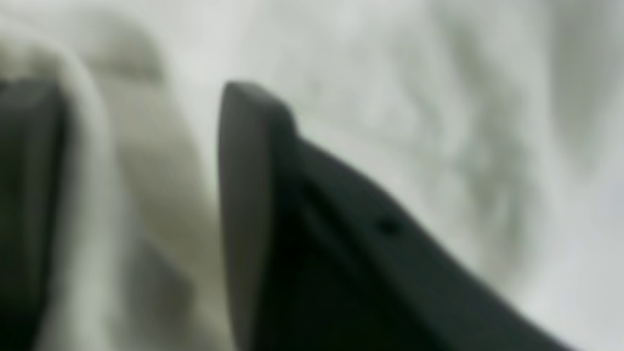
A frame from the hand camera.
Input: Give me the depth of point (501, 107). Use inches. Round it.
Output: 7 in
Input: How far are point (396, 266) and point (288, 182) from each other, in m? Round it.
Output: 0.02 m
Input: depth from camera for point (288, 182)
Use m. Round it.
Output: 0.09 m
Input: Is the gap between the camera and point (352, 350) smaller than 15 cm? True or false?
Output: true
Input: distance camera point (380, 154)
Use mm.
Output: 165 mm
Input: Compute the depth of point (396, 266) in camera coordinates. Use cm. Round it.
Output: 8 cm
